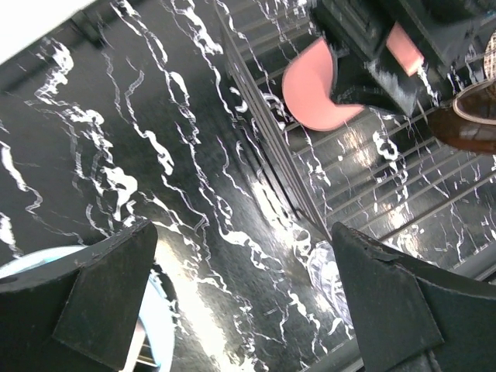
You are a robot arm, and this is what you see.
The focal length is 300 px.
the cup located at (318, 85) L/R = right
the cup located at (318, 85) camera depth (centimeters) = 27.9
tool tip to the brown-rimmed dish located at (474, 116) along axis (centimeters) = 17.4
